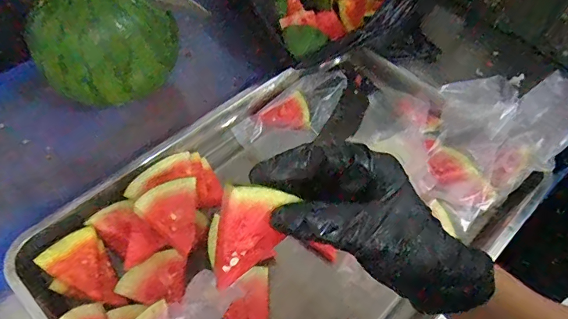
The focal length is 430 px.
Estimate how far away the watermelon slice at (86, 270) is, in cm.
47.1
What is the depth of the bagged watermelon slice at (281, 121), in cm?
63.6
